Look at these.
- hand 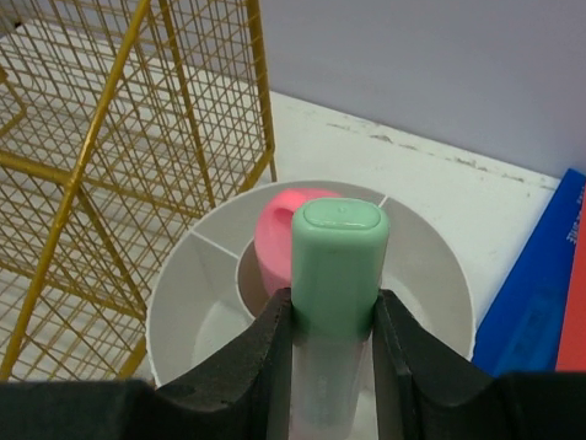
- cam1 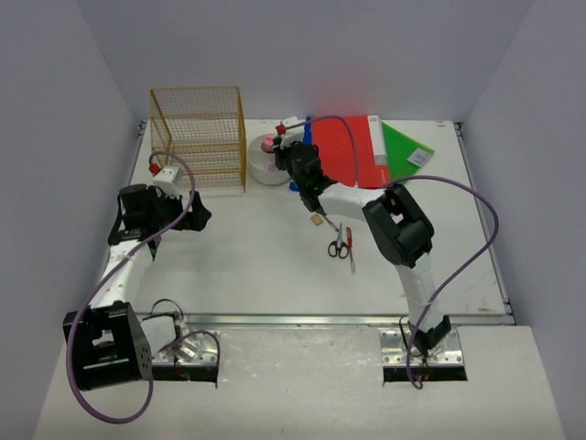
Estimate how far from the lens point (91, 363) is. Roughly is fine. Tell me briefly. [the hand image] The depth of point (91, 363) is 0.31 metres.
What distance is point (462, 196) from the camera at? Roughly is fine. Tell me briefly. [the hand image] The z-distance from the camera to point (462, 196) is 0.37 metres.
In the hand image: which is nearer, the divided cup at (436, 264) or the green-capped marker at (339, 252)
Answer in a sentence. Looking at the divided cup at (436, 264) and the green-capped marker at (339, 252), the camera sits closer to the green-capped marker.
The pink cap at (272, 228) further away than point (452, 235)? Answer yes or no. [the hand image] no
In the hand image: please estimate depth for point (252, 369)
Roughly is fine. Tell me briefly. In camera coordinates, point (252, 369) has a depth of 0.09 metres.
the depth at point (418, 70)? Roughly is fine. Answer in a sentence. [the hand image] Seen from the camera, point (418, 70) lies at a depth of 0.37 metres.
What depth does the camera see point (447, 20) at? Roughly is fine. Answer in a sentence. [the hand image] Seen from the camera, point (447, 20) lies at a depth of 0.33 metres.
